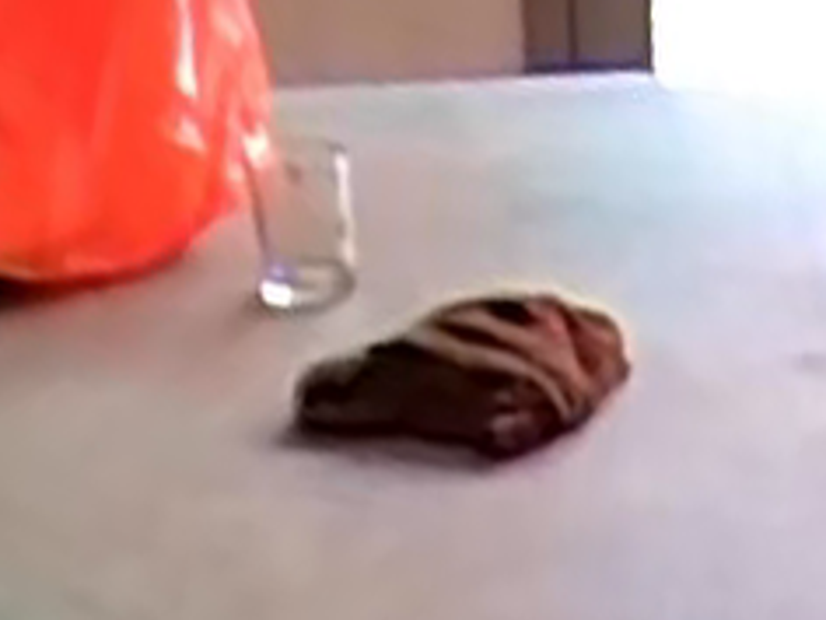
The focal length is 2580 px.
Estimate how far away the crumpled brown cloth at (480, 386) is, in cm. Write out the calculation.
Edge pixels: (300, 377), (630, 375)
Actual size ≈ 14.6 cm
Size in pixels = √((630 − 300)² + (377 − 375)²) = 330 px
Distance from the camera = focal length × actual size ÷ size in pixels = 2580 × 14.6 ÷ 330 = 114.1 cm
